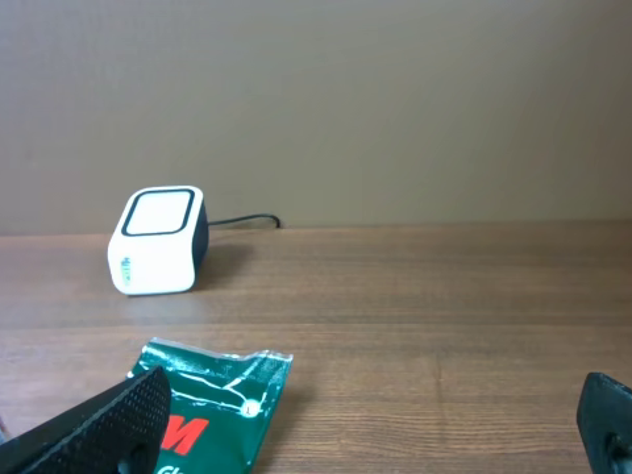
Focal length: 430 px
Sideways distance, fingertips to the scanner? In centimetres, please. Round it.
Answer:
Left by 24 centimetres.
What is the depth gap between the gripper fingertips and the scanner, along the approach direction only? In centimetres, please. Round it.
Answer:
Roughly 34 centimetres.
